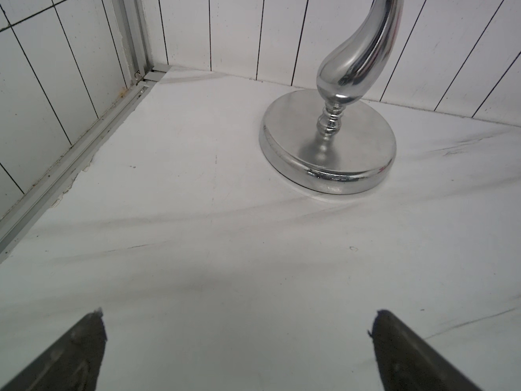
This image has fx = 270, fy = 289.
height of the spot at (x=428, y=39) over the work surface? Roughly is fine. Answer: About 7 centimeters.
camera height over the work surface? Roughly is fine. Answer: About 20 centimeters.
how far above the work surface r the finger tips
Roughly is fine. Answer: About 9 centimeters.
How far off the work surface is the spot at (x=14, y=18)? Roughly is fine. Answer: About 10 centimeters.
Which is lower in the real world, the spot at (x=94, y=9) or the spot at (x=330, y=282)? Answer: The spot at (x=330, y=282).
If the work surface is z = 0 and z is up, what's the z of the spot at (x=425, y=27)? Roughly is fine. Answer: About 9 centimeters.
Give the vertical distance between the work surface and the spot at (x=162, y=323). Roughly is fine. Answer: About 0 centimeters.
